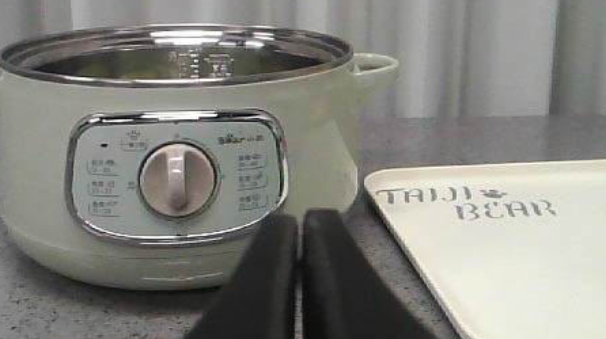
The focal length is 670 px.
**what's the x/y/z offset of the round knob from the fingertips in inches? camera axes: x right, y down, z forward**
(-2.3, 0.5, 8.7)

